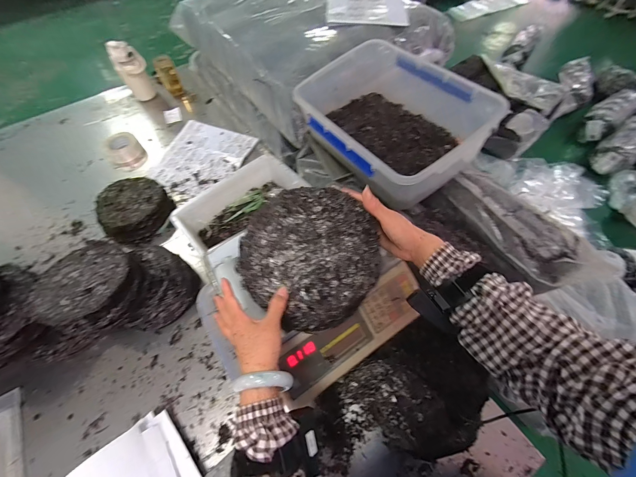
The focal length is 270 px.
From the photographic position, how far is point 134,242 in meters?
0.82

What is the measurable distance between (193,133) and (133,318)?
75.9cm

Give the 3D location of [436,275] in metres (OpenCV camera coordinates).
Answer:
(0.163, 0.051, 0.370)

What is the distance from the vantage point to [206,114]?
1.30 meters

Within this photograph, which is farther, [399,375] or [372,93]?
[372,93]

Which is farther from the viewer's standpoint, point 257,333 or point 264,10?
point 264,10

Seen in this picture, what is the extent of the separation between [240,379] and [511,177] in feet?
6.61

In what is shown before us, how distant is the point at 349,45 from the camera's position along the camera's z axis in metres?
0.83

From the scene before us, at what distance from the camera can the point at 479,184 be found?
69.9cm

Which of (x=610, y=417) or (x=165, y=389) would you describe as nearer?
(x=610, y=417)

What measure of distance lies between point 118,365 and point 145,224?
1.285ft

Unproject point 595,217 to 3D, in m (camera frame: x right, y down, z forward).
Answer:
(1.641, -0.126, 1.589)

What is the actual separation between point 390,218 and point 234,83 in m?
0.93

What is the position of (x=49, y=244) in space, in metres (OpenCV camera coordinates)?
(-0.844, 0.018, 0.844)

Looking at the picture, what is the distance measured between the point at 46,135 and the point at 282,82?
1.06 meters

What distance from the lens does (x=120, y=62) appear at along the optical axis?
1.07 m

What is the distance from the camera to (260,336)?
340 millimetres

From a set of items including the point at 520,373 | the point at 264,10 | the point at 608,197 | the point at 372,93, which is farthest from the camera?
the point at 608,197

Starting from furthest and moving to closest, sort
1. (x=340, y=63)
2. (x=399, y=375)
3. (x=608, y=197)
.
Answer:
1. (x=608, y=197)
2. (x=340, y=63)
3. (x=399, y=375)

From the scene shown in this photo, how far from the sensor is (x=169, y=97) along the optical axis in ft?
4.06

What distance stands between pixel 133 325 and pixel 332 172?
2.105ft

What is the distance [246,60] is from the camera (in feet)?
2.72

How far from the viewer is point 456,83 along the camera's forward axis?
61.1 centimetres
